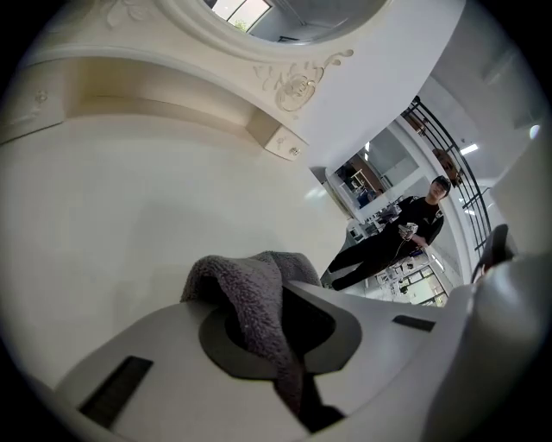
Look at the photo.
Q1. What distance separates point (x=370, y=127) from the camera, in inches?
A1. 33.5 in

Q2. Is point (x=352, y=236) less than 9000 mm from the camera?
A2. Yes

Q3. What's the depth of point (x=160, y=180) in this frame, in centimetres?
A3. 9.8 cm

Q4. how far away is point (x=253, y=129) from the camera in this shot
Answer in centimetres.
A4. 31.5 cm

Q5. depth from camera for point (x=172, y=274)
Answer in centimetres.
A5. 7.5 cm

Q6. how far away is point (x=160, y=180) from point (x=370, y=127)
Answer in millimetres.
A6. 1441 mm

